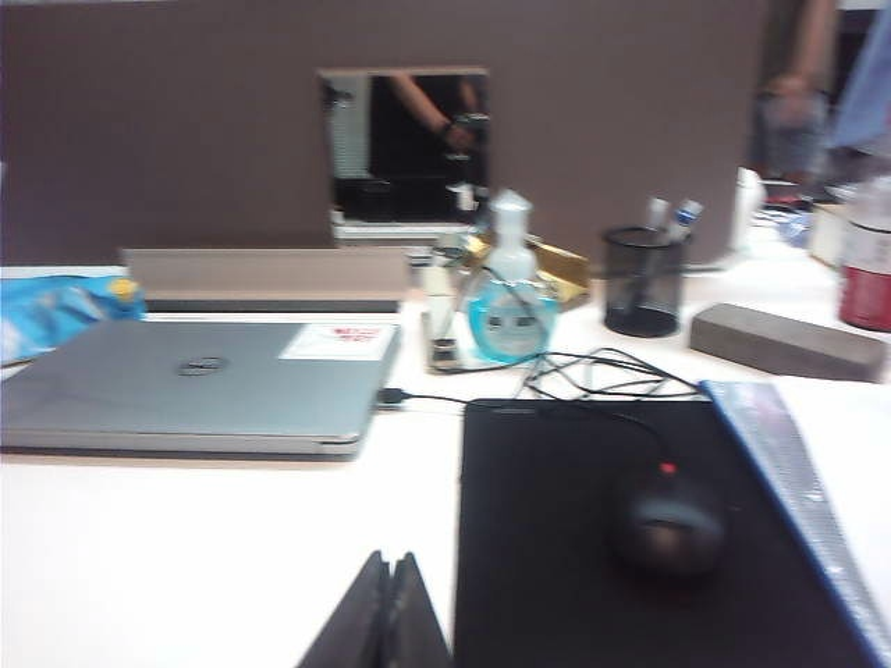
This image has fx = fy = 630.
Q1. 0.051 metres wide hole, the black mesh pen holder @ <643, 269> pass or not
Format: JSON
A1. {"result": false}

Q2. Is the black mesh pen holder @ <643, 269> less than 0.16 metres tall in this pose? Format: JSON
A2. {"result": true}

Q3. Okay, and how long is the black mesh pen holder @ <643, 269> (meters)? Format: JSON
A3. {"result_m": 0.120}

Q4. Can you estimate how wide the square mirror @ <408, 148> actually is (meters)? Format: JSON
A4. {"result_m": 0.194}

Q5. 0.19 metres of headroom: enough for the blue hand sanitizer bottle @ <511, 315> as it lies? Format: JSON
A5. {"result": true}

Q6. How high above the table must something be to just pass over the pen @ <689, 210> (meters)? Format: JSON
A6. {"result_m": 0.129}

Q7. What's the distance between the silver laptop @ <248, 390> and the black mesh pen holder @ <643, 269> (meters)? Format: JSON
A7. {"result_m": 0.397}

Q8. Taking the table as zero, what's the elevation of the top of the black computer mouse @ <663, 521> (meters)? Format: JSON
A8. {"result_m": 0.036}

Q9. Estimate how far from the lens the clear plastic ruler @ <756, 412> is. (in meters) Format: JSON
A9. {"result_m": 0.468}

